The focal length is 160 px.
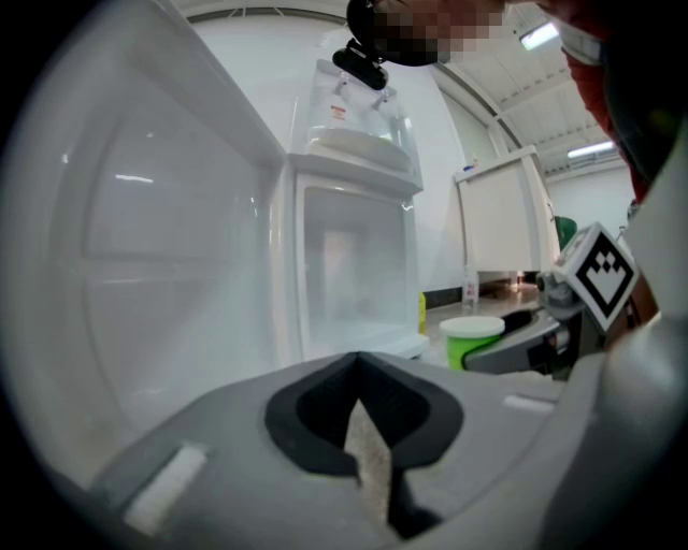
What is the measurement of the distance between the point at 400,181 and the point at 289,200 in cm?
22.5

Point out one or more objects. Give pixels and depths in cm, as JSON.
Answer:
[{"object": "cup", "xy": [471, 337], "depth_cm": 12.2}]

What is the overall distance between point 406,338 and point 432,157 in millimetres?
1036

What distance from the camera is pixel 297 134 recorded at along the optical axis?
198 mm

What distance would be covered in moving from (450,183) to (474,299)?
0.694 meters

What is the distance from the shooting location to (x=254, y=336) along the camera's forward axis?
0.170m

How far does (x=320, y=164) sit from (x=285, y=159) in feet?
0.191

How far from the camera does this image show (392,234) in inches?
14.12

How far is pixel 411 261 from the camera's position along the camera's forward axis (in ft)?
1.167

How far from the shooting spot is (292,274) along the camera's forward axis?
23.7 centimetres

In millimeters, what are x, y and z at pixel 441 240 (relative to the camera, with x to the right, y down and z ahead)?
(464, -170, 762)

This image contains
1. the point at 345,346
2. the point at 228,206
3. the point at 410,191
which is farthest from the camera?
the point at 410,191

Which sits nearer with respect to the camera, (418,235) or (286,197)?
(286,197)

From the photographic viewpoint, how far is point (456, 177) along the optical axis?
0.793 metres

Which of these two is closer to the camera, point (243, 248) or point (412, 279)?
point (243, 248)

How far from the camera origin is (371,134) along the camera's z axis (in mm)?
231

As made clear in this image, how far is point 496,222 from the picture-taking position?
0.651 m

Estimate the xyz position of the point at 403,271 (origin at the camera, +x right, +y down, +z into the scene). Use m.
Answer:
(0.119, -0.004, 0.356)
